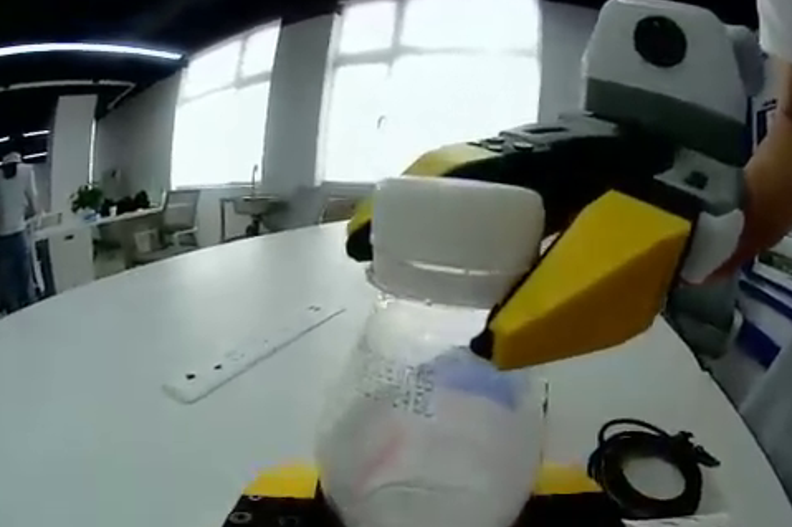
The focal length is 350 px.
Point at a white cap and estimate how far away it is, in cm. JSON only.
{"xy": [455, 240], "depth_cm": 5.6}
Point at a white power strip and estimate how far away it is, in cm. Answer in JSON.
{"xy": [199, 382], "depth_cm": 28.7}
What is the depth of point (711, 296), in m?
1.523
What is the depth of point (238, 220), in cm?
278.5
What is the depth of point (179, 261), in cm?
70.1
